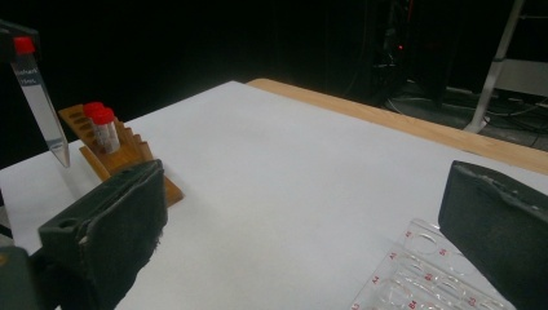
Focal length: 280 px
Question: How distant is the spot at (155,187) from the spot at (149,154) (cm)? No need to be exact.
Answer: 31 cm.

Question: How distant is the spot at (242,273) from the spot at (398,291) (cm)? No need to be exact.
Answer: 15 cm.

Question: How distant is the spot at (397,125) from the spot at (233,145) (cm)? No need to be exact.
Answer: 30 cm.

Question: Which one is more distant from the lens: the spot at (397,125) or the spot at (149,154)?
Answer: The spot at (397,125).

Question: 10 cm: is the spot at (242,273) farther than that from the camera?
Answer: Yes.

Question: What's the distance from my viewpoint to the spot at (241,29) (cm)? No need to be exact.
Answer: 142 cm.

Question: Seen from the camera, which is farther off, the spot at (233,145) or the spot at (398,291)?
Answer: The spot at (233,145).

